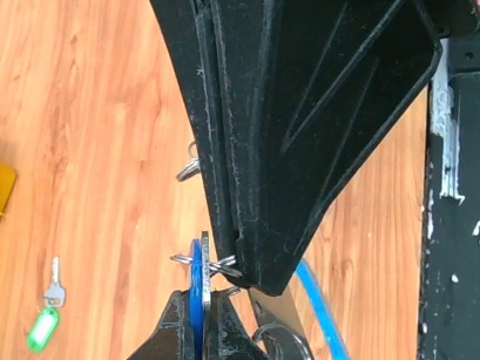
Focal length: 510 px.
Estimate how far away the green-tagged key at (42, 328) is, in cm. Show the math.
Real span ≈ 4.8 cm
Endpoints: (32, 350), (53, 308)
Span in the image = sqrt((53 - 32)^2 + (350 - 308)^2) = 47 px
Distance from the camera = focal length * real span / span in the image = 510 * 4.8 / 47 = 52.1 cm
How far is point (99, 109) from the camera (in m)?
0.537
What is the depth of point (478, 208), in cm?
38.7
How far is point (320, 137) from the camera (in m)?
0.128
